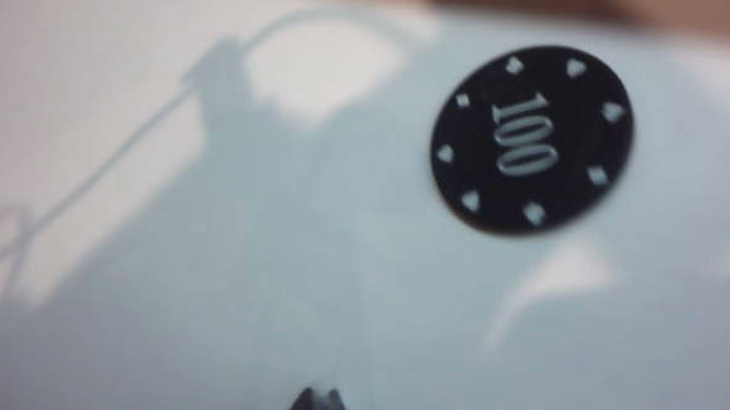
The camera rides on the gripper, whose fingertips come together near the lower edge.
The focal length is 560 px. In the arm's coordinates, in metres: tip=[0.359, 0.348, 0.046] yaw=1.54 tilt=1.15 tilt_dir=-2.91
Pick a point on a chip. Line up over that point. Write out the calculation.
Chip: pixel (531, 137)
Going straight down, the gripper lands at: (362, 402)
Gap right in the picture ≈ 0.039 m
Gap up in the picture ≈ 0.046 m
Picture right, in the arm's axes = (cos(yaw), sin(yaw)) = (cos(1.54), sin(1.54)) = (0.031, 1.000)
Picture up, in the arm's axes = (-sin(yaw), cos(yaw)) = (-1.000, 0.031)
Move = gap right × picture right + gap up × picture up = 0.039 × (0.031, 1.000) + 0.046 × (-1.000, 0.031) = (-0.045, 0.040) m
Target = tip + move = (0.359, 0.348) + (-0.045, 0.040) = (0.314, 0.388) m
Distance to move = √((-0.045)² + 0.040²) = 0.060 m
Lined up before the move (within 0.02 m)? 0.060 ≥ 0.02, so no
